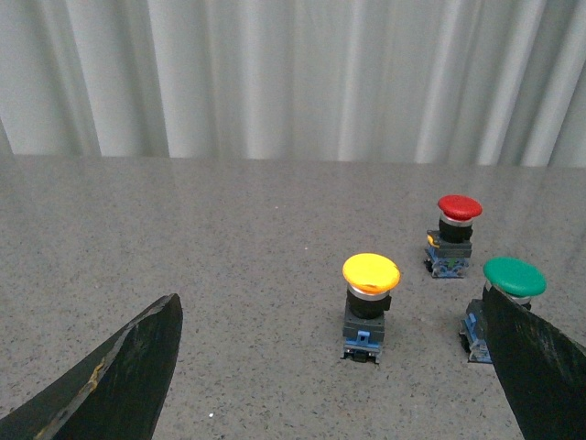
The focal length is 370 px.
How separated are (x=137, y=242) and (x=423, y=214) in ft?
1.173

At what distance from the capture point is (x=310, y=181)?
574 mm

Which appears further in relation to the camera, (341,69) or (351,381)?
(341,69)

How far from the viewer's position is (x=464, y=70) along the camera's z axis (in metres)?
0.594

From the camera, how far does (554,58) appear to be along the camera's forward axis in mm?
578

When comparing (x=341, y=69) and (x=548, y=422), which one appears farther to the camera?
(x=341, y=69)

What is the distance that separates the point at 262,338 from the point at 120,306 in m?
0.134

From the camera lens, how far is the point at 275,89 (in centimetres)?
61.9

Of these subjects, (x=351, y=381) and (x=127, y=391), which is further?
(x=351, y=381)

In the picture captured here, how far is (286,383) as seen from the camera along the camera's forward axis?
25.7 cm

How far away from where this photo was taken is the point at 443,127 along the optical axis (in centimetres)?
63.1

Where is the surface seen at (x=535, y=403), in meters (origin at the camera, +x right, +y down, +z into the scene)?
(0.054, 0.040, 0.080)

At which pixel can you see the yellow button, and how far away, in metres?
(371, 274), 0.246 metres

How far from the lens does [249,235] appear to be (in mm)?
431

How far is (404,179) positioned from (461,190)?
8.7 centimetres

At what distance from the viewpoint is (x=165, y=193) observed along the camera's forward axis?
0.530 metres

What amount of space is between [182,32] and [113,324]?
47.9 centimetres

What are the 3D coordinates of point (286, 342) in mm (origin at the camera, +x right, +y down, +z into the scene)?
(-5, 93, 290)
